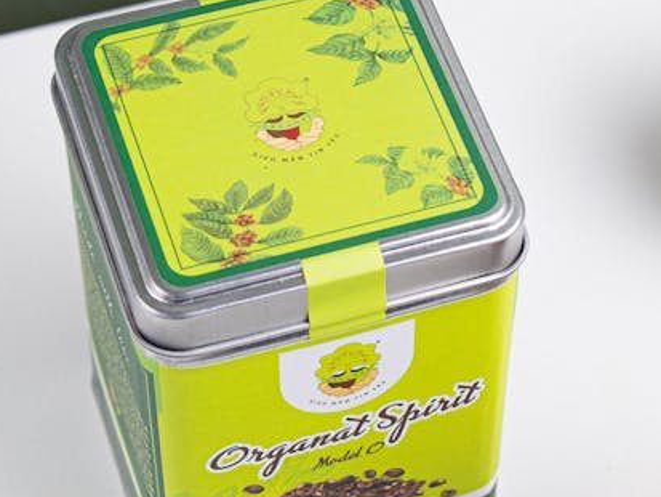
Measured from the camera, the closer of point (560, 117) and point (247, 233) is point (247, 233).
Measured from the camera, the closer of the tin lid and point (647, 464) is the tin lid.
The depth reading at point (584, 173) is 66.3 centimeters.
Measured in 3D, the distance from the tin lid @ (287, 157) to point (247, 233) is 1.9 centimeters.
